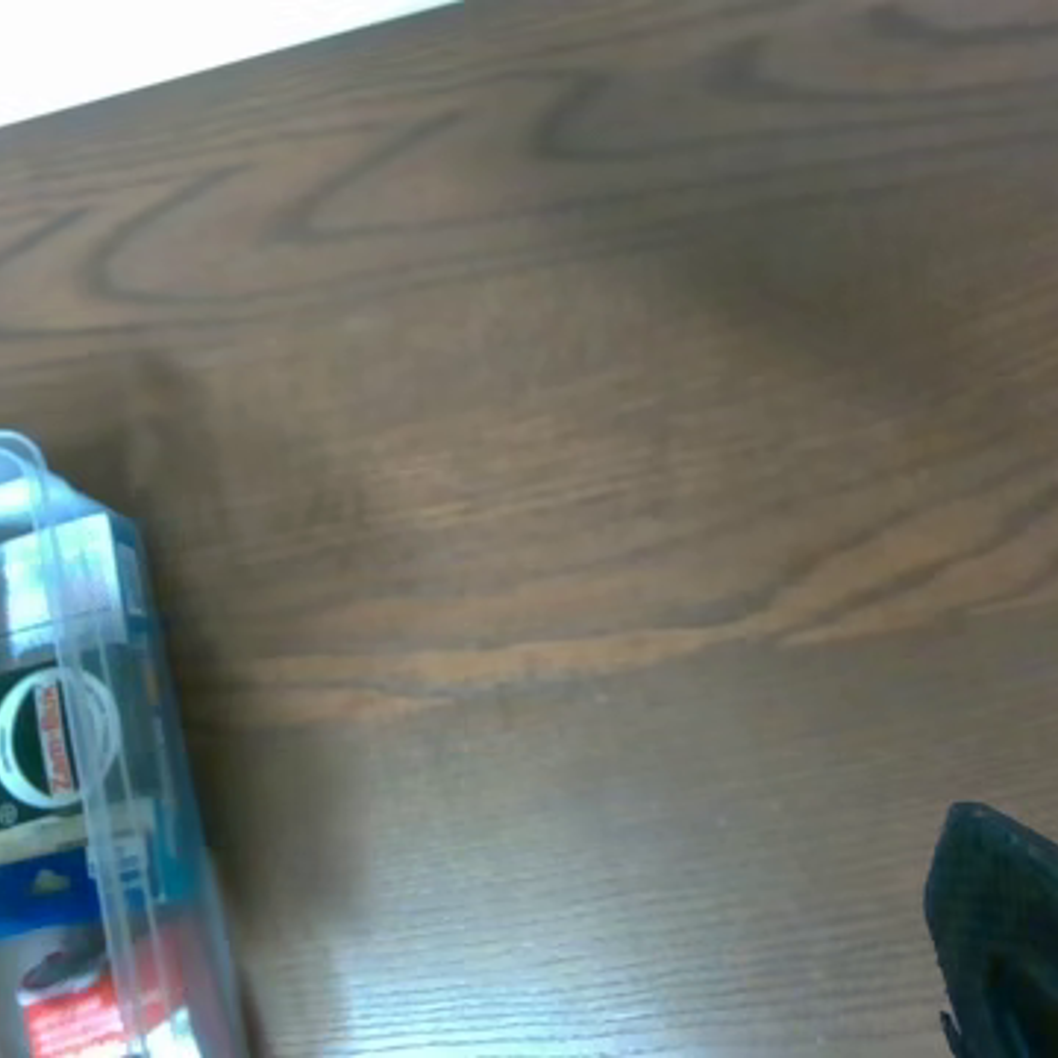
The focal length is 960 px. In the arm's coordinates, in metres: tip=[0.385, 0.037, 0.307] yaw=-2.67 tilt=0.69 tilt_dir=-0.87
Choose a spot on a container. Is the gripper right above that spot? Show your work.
Container: at (16, 636)
Where the gripper would land: (603, 788)
Offset right in the picture ≈ -0.246 m
Offset up in the picture ≈ 0.061 m
Picture right, in the arm's axes = (cos(yaw), sin(yaw)) = (cos(-2.67), sin(-2.67)) = (-0.891, -0.454)
Picture up, in the arm's axes = (-sin(yaw), cos(yaw)) = (0.454, -0.891)
Move = offset right × picture right + offset up × picture up = -0.246 × (-0.891, -0.454) + 0.061 × (0.454, -0.891) = (0.247, 0.057) m
Target = tip + move = (0.385, 0.037) + (0.247, 0.057) = (0.632, 0.094) m
Distance to move = √(0.247² + 0.057²) = 0.253 m
Lined up (within 0.02 m)? 0.253 ≥ 0.02, so no
